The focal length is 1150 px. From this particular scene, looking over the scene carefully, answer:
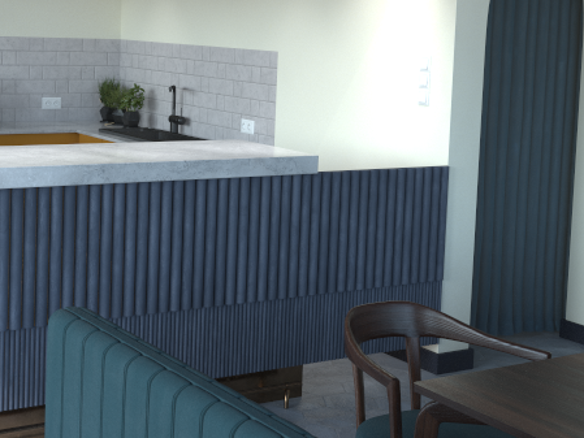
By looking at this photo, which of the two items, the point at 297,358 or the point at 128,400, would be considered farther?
the point at 297,358

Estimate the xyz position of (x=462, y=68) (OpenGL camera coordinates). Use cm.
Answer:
(81, 72, -551)

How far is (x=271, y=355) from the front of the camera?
514 cm

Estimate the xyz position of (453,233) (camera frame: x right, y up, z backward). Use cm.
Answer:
(78, -6, -565)

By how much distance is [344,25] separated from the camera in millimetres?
6156

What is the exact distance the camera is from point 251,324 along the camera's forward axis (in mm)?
5055

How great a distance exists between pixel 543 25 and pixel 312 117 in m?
1.34

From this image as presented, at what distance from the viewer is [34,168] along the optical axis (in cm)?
432

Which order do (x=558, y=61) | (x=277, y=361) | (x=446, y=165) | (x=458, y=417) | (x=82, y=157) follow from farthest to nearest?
1. (x=558, y=61)
2. (x=446, y=165)
3. (x=277, y=361)
4. (x=82, y=157)
5. (x=458, y=417)

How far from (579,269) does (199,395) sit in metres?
4.45

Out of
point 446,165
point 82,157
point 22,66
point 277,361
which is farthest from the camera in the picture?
point 22,66

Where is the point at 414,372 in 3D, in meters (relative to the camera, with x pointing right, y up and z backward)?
(0.39, -0.49, -3.80)

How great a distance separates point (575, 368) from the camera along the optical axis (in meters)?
3.28

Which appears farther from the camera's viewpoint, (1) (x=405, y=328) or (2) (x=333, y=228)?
(2) (x=333, y=228)

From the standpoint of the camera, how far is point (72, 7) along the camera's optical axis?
8.13 m

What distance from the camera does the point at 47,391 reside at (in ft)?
9.45

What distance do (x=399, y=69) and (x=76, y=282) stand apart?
213 cm

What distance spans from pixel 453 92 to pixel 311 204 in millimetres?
948

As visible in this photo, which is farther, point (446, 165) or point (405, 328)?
point (446, 165)

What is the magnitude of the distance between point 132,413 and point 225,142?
304 centimetres

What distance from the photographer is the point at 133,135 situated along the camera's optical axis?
7.24 metres

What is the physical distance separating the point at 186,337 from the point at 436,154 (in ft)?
5.21

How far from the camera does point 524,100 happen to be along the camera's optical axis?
6223mm
